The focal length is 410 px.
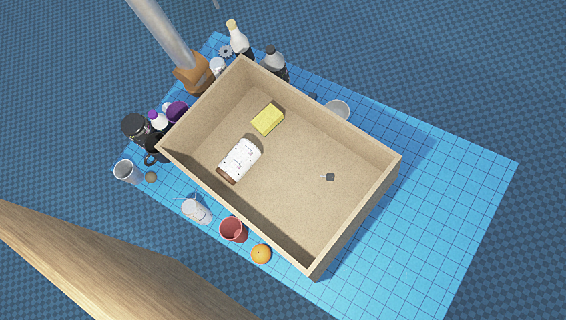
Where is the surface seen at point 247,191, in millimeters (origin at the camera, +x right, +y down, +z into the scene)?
(-112, 99, 1308)

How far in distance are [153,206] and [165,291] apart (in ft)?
3.645

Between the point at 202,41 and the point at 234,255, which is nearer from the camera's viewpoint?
the point at 234,255

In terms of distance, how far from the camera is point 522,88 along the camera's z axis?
2202 mm

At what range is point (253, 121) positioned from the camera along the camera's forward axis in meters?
1.354

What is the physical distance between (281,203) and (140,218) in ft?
4.387

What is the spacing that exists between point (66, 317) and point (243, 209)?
1.532 meters

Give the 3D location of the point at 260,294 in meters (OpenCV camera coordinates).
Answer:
(-0.112, 0.673, 2.053)

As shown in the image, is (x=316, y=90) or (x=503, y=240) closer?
(x=316, y=90)

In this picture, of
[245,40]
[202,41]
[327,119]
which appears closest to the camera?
[327,119]

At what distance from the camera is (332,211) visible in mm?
1235

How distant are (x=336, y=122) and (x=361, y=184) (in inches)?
8.40

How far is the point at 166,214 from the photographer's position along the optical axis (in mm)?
2305

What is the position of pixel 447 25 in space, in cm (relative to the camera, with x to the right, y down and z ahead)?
(97.4, -80.0, 242.8)

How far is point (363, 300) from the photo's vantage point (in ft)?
3.711

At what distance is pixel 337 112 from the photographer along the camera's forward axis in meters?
1.352

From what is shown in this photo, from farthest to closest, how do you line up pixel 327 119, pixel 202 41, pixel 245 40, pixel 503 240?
pixel 202 41, pixel 503 240, pixel 245 40, pixel 327 119

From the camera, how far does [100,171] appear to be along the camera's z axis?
97.97 inches

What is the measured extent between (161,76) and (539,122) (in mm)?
2212

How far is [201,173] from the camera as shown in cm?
136.0

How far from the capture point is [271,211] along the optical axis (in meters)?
1.269

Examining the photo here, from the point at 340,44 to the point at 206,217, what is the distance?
5.408 feet
